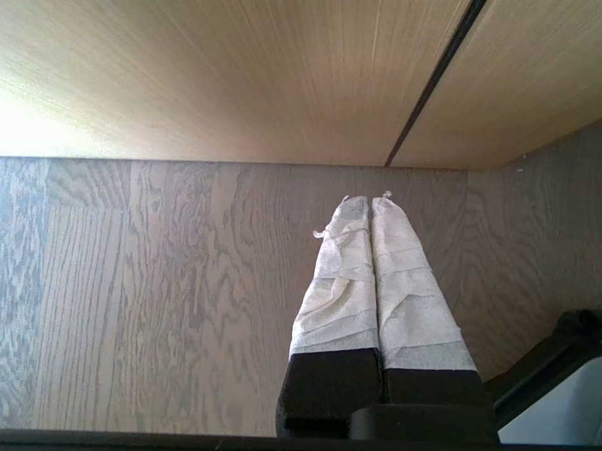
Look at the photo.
<question>At what distance from the camera does the wood-grain panel at pixel 237,76 appear in centimetres? Leave out the unit.</question>
<answer>28.6</answer>
<question>distance from camera to the surface at 229,151 in centimetres? Leave out the unit.</question>
<answer>54.0</answer>
<question>Depth estimate for the surface at 76,95, please. [centimetres] Leave out the unit.</question>
<answer>34.1</answer>
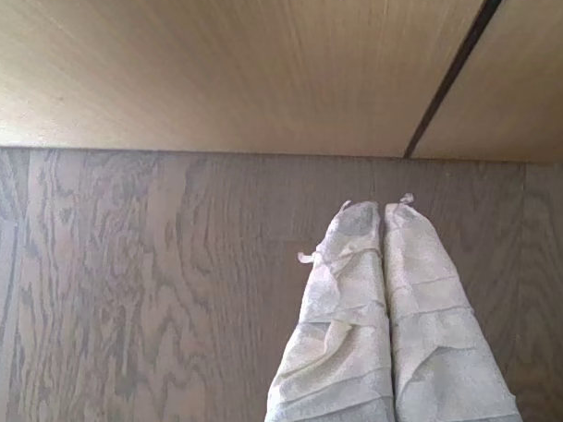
<question>At what distance from the camera does the surface at 249,367 appear in centimetres? Leave out the unit.</question>
<answer>61.0</answer>
<question>distance from camera to the light wood-grain door at pixel 187,23 in centimetres? Leave out the unit.</question>
<answer>29.1</answer>
<question>Depth estimate for the surface at 460,197, please. [centimetres] Leave out the unit.</question>
<answer>60.8</answer>
